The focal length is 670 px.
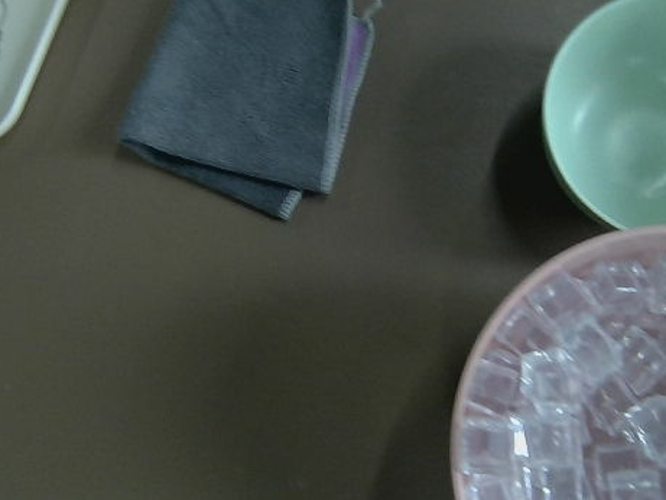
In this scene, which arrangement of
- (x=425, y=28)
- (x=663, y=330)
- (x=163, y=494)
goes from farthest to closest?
(x=425, y=28), (x=163, y=494), (x=663, y=330)

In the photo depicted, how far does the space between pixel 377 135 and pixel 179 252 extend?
136 mm

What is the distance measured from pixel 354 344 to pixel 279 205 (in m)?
0.091

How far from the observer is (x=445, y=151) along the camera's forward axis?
1.293 feet

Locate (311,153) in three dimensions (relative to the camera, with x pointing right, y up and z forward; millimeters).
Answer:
(-13, 56, 389)

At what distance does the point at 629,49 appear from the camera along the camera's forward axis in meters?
0.372

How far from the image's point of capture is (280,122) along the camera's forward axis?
0.391m

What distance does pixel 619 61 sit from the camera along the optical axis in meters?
0.376

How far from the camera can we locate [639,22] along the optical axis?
361 mm

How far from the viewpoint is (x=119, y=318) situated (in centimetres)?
39.0

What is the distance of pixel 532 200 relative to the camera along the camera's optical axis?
1.273 feet

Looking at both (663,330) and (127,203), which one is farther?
(127,203)

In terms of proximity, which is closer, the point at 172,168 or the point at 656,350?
the point at 656,350

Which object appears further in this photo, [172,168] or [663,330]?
[172,168]

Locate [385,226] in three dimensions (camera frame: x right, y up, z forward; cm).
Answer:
(3.0, 1.4, 39.0)

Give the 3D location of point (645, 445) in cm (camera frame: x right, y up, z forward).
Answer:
(15.3, -9.6, 32.4)

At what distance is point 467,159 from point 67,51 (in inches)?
9.93

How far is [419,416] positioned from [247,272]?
0.128m

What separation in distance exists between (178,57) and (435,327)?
219 mm

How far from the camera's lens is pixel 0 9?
41.6 centimetres

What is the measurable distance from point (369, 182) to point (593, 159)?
132 millimetres

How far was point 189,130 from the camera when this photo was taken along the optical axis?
393 millimetres

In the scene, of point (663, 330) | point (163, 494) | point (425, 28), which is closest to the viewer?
point (663, 330)
